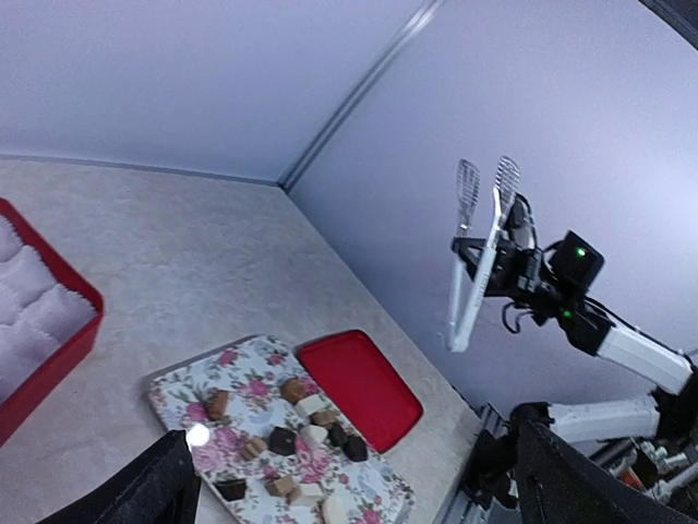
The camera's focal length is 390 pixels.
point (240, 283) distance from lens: 55.6 cm
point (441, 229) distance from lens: 82.3 cm
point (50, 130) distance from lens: 42.6 cm
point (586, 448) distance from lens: 67.9 cm
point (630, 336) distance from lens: 44.1 cm
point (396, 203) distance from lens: 86.9 cm
